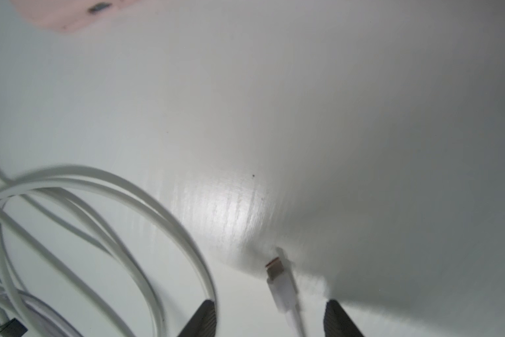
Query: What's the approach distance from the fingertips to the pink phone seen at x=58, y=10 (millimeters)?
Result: Close to 42 millimeters.
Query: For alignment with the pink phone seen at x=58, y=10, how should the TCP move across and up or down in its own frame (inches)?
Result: Move 3.3 inches left and 4.2 inches up.
